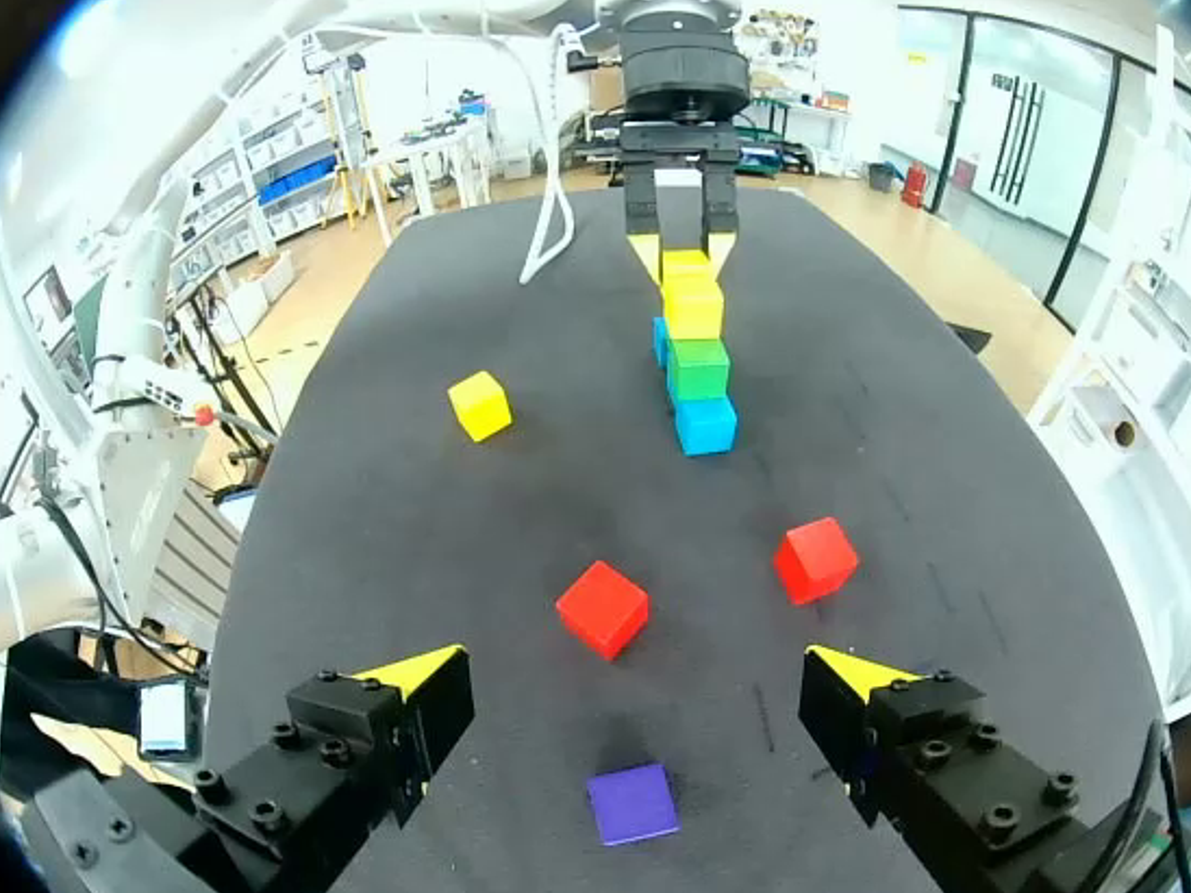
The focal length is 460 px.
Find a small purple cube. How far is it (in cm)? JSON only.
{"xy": [631, 800], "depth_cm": 14.7}
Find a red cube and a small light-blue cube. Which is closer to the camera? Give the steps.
Red cube: at (603, 607), depth ≈ 19.8 cm
Small light-blue cube: at (709, 422), depth ≈ 27.1 cm
Depths: 19.8 < 27.1
Closer: red cube
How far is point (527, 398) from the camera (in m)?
0.32
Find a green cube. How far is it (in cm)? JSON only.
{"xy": [698, 366], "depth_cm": 25.6}
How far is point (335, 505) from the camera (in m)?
0.26
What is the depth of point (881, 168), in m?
3.26
